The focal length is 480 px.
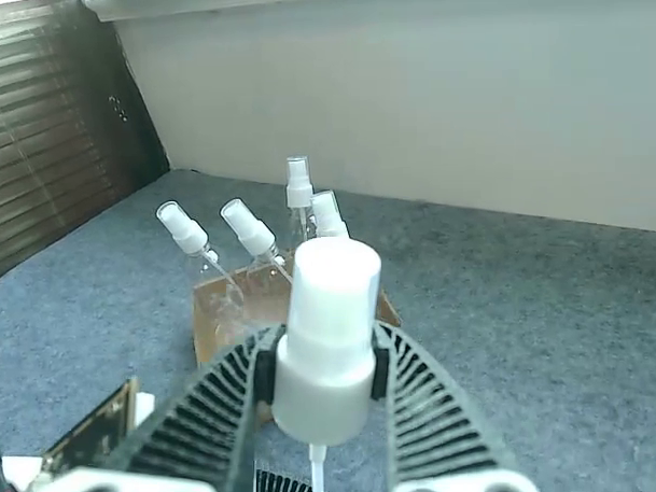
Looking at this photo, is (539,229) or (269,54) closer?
(539,229)

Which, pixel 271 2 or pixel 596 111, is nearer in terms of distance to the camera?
pixel 596 111

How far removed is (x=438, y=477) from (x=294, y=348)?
4.2 centimetres

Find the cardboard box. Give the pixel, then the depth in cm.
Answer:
(218, 306), 46.5 cm

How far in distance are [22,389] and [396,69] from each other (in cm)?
46.6

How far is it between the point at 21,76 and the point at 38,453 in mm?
467

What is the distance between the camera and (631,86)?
1.304ft

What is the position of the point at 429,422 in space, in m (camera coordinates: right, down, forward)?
(0.019, 0.033, 0.091)

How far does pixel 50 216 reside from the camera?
0.681 metres

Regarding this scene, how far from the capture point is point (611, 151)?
1.437ft

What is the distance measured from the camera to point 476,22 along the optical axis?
0.436 metres

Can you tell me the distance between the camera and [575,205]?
1.596 ft

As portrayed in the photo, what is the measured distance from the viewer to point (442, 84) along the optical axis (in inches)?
19.35

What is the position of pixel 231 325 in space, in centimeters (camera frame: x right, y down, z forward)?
(-8.7, 7.2, 44.0)

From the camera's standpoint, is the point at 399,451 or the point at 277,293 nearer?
the point at 399,451

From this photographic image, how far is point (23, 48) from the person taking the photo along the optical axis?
605 millimetres

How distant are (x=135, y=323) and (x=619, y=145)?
0.480m

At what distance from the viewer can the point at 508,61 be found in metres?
0.441
